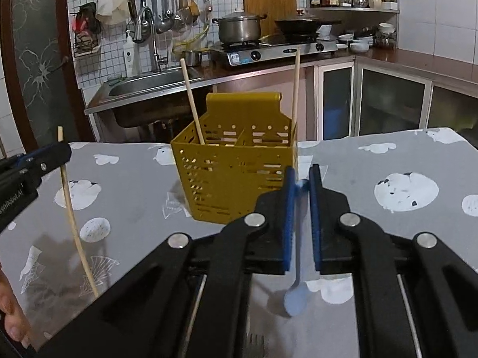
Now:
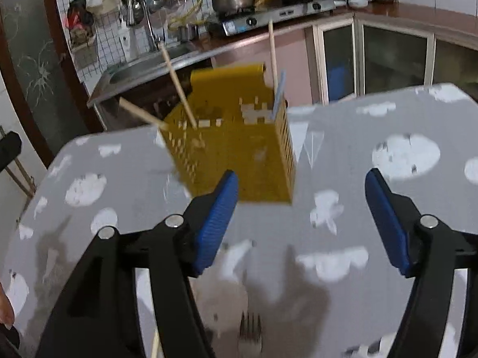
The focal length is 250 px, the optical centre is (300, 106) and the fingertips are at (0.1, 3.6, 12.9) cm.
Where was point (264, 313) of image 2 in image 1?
[266, 334]
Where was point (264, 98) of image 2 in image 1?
[277, 127]
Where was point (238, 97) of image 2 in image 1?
[251, 123]
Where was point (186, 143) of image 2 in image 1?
[194, 163]
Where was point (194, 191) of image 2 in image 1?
[195, 212]
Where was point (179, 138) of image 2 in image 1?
[188, 156]
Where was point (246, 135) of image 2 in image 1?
[256, 161]
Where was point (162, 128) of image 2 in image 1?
[173, 145]
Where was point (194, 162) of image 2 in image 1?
[199, 183]
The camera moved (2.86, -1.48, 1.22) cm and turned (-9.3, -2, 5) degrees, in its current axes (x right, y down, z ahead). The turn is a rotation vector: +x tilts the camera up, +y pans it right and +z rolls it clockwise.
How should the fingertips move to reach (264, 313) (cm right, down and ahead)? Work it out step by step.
In image 1: (266, 334)
Lens distortion: too large to triangulate
Estimated depth ~ 18.3 cm
Right of the camera ~ -3.6 cm
Down from the camera ~ 20.7 cm
From the fingertips = (right, down, depth) - fingertips = (-3.6, 20.7, 18.3) - (0.1, 3.6, 12.9) = (-3.7, 17.1, 5.4) cm
Between the fingers? no
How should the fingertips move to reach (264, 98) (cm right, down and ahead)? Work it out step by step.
In image 1: (277, 127)
Lens distortion: small
Without the rotation = (277, 127) rotated by (9.3, 2, -5) degrees = (286, 88)
Shift in x = 286 - 264 = 22 px
Pixels from centre = 286 - 300 = -14 px
Depth = (focal length * move right - pixels from centre * move ahead) / shift = (250 * 2.86 - (-14) * 1.22) / 22 = (715 - (-17.08)) / 22 = 732.08 / 22 = 33.3 cm
Right of the camera = (x - centre x) * depth / focal length = (264 - 300) * 33.3 / 250 = -4.8 cm
Down from the camera = (y - centre y) * depth / focal length = (98 - 106) * 33.3 / 250 = -1.1 cm
From the fingertips = (right, down, depth) - fingertips = (-4.8, -1.1, 33.3) - (0.1, 3.6, 12.9) = (-4.9, -4.7, 20.4) cm
Between the fingers? no
